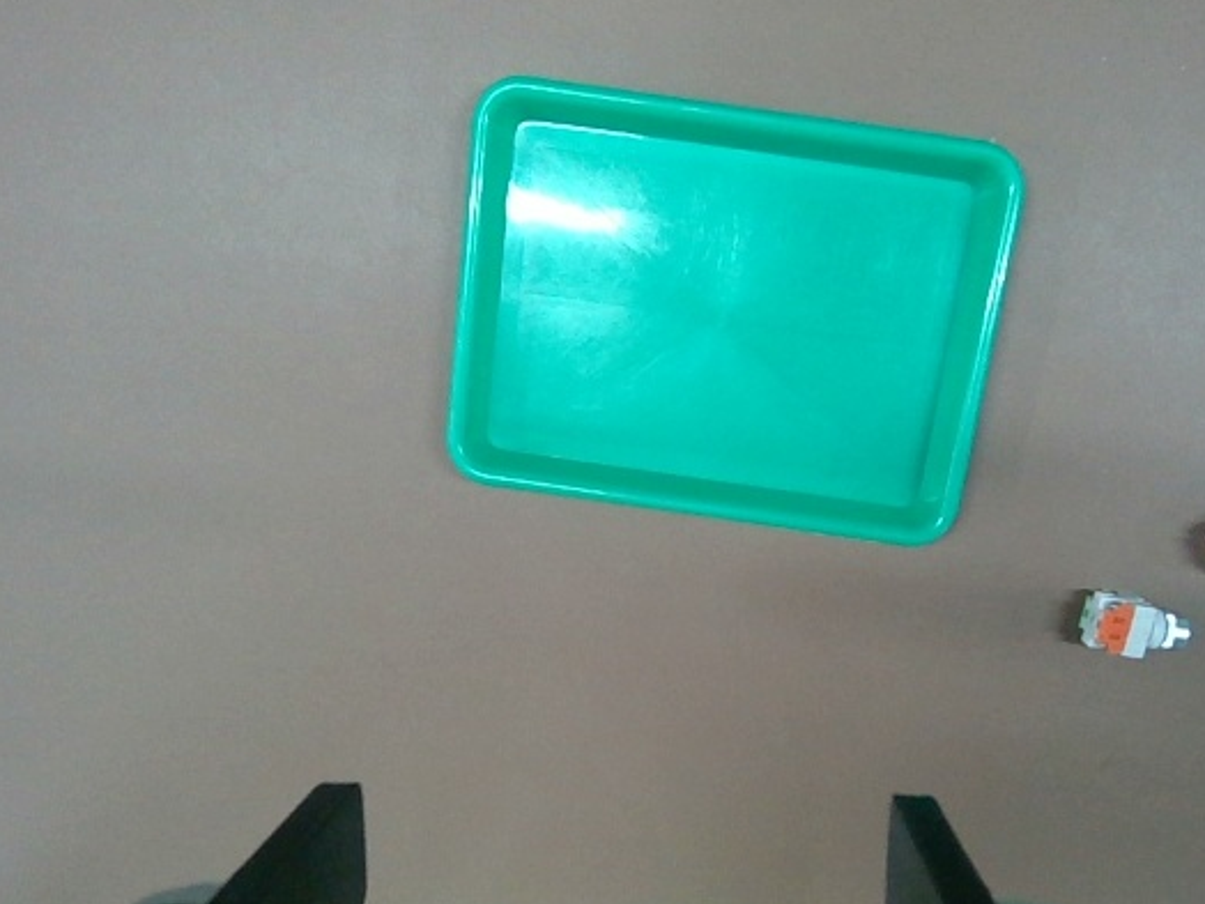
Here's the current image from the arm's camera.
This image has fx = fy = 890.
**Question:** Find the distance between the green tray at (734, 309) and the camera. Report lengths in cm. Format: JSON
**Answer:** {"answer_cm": 57.9}

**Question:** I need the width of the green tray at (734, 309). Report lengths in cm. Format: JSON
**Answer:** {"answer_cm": 33.3}

